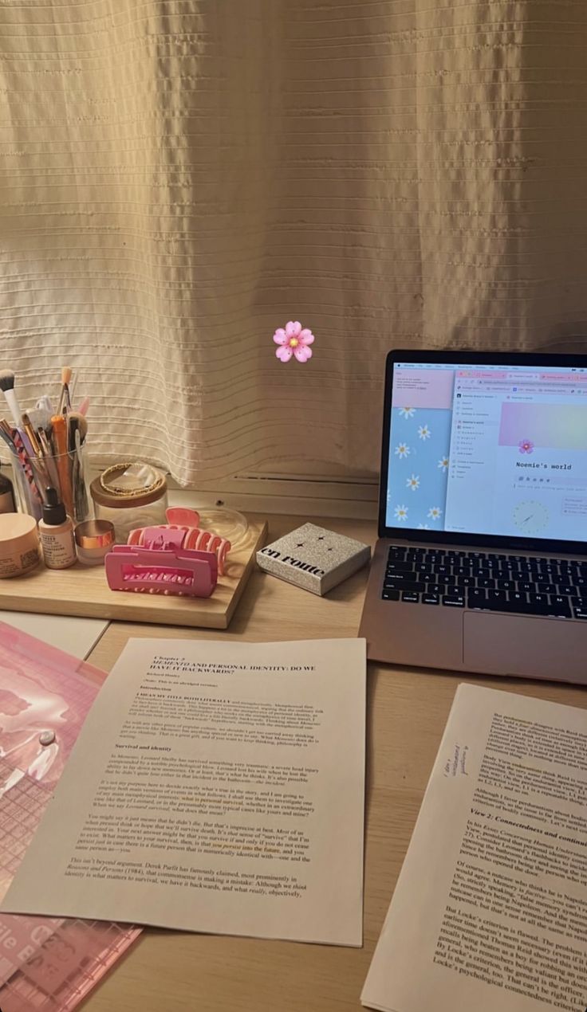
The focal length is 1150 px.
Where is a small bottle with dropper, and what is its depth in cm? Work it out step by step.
Location: (57, 532)
Opposite edges: (49, 486), (62, 568)
Apparent span = √((62 - 49)² + (568 - 486)²) = 83 px
Physical span ≈ 7.6 cm
Distance from the camera = focal length · physical span / apparent span = 1150 · 7.6 / 83 = 105.3 cm
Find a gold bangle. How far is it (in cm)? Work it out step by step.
Location: (128, 491)
Opposite edges: (100, 478), (162, 487)
Apparent span = √((162 - 100)² + (487 - 478)²) = 63 px
Physical span ≈ 6.0 cm
Distance from the camera = focal length · physical span / apparent span = 1150 · 6.0 / 63 = 109.5 cm
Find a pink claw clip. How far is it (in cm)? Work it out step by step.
Location: (161, 570)
Opposite edges: (105, 566), (217, 574)
Apparent span = √((217 - 105)² + (574 - 566)²) = 112 px
Physical span ≈ 9.8 cm
Distance from the camera = focal length · physical span / apparent span = 1150 · 9.8 / 112 = 100.6 cm
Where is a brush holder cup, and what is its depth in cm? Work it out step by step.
Location: (55, 478)
Opposite edges: (13, 478), (87, 488)
Apparent span = √((87 - 13)² + (488 - 478)²) = 75 px
Physical span ≈ 7.0 cm
Distance from the camera = focal length · physical span / apparent span = 1150 · 7.0 / 75 = 107.3 cm
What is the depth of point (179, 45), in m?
0.947
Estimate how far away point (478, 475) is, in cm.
103.0
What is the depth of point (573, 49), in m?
0.936
